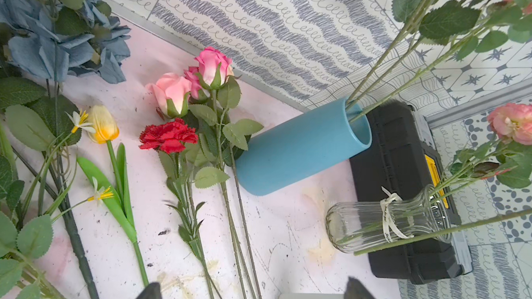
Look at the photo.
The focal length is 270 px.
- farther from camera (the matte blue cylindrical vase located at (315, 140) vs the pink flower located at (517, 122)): The pink flower.
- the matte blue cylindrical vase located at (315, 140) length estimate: 216 mm.
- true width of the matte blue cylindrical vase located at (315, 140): 81 mm.
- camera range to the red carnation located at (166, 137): 330 mm.
